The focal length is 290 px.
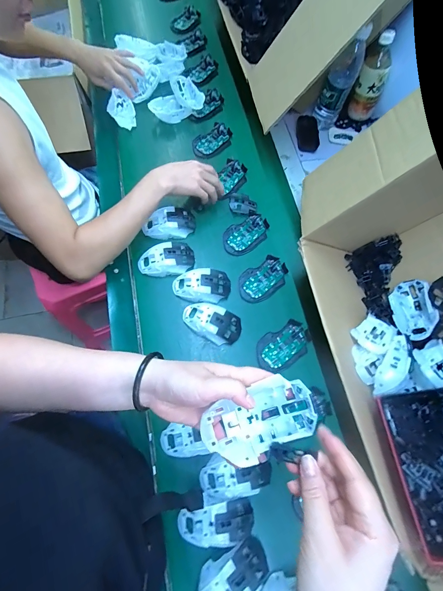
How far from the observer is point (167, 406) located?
28.9cm

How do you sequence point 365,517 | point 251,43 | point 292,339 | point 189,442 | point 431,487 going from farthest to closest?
point 251,43 > point 292,339 > point 189,442 > point 431,487 > point 365,517

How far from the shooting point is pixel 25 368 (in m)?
0.28

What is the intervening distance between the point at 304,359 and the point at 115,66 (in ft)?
2.79

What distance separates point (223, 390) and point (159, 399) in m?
0.07

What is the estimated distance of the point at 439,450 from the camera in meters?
0.40

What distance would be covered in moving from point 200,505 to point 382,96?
0.99 m

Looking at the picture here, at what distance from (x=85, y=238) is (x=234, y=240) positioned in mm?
304

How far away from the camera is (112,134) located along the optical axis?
2.444 ft

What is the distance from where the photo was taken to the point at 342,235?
536 millimetres

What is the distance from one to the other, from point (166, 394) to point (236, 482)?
0.928 ft

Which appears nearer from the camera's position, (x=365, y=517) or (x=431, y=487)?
(x=365, y=517)

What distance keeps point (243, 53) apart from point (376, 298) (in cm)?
68.7

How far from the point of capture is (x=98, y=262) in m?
0.54

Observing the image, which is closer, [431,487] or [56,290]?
[431,487]

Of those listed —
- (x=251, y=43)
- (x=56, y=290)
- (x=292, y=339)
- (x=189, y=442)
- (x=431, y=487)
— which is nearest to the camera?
(x=431, y=487)

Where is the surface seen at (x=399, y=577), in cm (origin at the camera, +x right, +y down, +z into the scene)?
(27.7, 43.9, 45.1)

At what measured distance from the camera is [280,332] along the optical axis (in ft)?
1.90

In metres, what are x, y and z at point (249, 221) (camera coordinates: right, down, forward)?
(0.063, -0.169, 0.660)

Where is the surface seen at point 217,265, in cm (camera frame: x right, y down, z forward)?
(-0.9, -6.4, 62.7)

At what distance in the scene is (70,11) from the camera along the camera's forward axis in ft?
3.16

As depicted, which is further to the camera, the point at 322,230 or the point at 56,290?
the point at 56,290

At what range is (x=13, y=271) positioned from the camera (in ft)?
4.65
